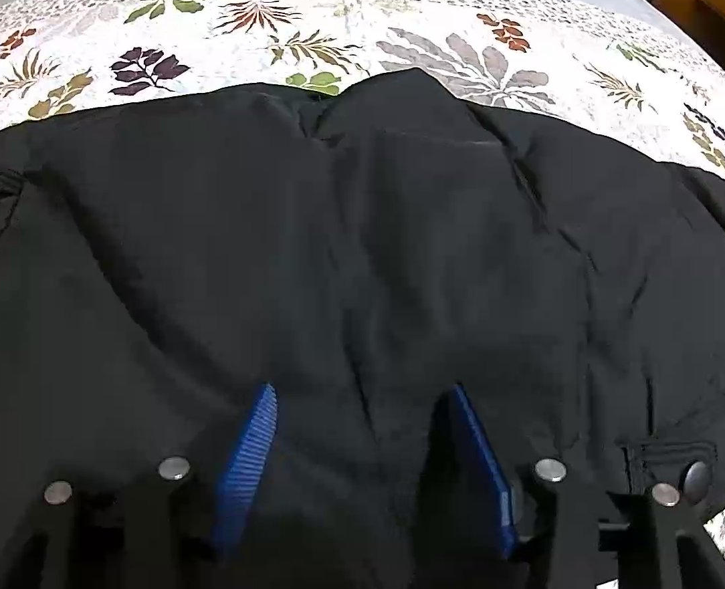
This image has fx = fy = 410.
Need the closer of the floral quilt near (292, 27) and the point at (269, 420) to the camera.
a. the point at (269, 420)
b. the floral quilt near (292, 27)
a
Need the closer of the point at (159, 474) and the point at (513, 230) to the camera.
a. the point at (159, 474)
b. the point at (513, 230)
a
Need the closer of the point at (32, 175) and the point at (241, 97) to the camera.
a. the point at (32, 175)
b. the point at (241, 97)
a
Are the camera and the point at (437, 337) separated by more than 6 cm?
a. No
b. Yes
b
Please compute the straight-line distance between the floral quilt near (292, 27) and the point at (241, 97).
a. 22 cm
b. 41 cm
a
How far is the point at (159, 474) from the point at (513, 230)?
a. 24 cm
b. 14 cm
b
